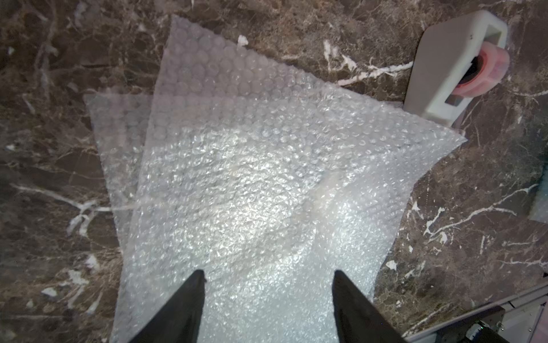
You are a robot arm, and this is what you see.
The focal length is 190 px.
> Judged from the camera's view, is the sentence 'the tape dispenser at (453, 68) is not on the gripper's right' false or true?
false
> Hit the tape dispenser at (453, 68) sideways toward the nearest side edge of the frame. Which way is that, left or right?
right
